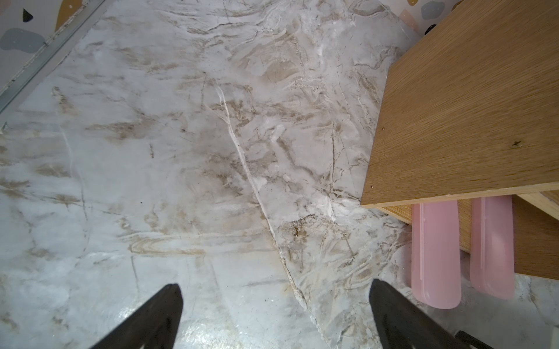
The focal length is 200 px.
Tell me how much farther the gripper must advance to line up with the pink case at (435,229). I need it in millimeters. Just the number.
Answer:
156
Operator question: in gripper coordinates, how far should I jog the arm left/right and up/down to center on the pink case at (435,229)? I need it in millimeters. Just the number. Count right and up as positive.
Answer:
[+226, -94]
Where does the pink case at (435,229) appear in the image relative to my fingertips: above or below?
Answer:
above
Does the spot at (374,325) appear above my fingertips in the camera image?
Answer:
no
